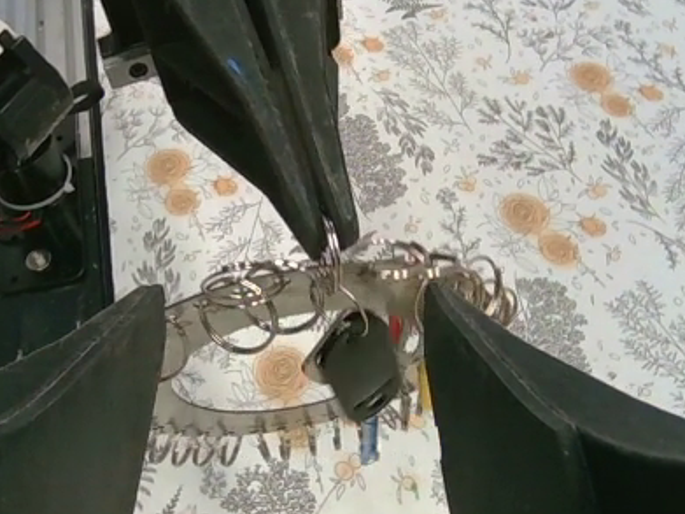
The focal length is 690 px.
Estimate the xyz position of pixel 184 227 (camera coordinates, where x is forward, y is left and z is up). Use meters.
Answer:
(0.558, 0.130, 0.025)

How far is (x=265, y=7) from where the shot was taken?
0.161 meters

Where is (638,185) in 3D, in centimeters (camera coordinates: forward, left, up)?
(59.2, -24.9, 6.1)

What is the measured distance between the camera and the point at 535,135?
0.619 meters

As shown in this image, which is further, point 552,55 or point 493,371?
point 552,55

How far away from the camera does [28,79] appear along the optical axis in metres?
0.461

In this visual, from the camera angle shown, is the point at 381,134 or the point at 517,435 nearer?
the point at 517,435

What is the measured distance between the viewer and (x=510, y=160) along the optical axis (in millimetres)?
604

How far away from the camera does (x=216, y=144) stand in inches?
7.91

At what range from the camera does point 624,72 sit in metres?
0.663

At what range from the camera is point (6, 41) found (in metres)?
0.448

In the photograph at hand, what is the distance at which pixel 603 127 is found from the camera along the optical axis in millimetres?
626

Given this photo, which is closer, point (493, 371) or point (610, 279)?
point (493, 371)

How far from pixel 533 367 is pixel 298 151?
8.9 centimetres

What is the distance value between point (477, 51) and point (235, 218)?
29.9 cm

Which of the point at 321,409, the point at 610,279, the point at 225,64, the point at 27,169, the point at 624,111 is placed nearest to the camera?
the point at 225,64

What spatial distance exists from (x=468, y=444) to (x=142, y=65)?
0.159 metres

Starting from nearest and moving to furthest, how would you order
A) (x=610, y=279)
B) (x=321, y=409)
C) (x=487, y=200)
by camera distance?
1. (x=321, y=409)
2. (x=610, y=279)
3. (x=487, y=200)

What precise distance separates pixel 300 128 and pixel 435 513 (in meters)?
0.350

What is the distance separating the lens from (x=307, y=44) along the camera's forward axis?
16.4 cm

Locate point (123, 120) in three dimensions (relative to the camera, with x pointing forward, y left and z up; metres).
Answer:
(0.617, 0.202, 0.126)

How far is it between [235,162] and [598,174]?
474 millimetres

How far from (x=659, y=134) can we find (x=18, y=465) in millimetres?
649
